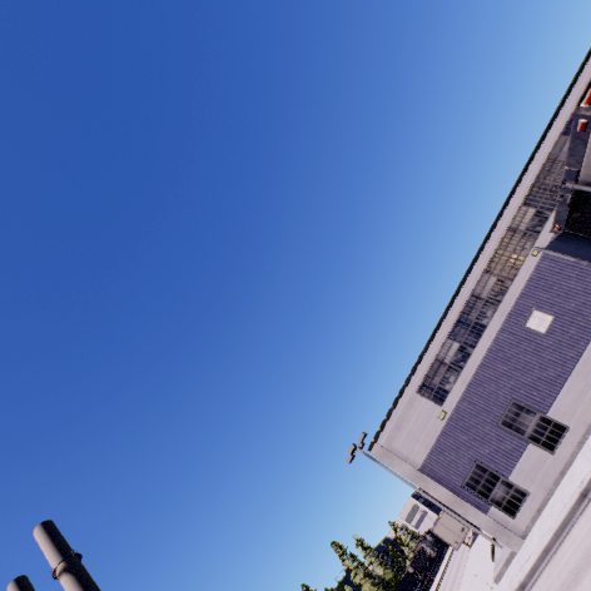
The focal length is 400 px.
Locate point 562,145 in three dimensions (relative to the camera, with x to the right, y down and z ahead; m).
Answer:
(13.43, -7.35, 22.39)

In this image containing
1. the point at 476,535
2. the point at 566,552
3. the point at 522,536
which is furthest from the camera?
the point at 476,535

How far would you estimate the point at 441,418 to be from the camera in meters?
21.0

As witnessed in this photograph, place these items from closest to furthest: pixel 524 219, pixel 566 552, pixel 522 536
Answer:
1. pixel 566 552
2. pixel 522 536
3. pixel 524 219

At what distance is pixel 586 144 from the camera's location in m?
3.76

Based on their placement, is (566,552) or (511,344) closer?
(566,552)

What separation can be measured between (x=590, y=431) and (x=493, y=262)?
9.02m

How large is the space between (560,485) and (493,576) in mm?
5456

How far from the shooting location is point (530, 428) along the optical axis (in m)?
19.6

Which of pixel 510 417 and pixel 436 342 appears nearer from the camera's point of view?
pixel 510 417

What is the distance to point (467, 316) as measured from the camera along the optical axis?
22127mm

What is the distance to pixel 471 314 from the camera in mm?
22069

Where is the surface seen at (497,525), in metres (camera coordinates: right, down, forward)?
(9.44, 10.92, 18.74)

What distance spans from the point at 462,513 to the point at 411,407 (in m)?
5.53

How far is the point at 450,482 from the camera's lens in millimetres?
20198

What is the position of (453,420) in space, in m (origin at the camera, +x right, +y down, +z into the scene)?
(8.10, 6.59, 20.91)

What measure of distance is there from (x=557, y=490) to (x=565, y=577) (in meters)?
7.13

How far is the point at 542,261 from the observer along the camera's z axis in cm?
2118

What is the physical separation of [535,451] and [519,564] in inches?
195

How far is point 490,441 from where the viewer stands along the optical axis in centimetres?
1998

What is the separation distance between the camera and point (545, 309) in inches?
809

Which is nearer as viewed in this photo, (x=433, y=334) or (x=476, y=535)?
(x=433, y=334)

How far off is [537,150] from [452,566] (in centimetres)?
5124
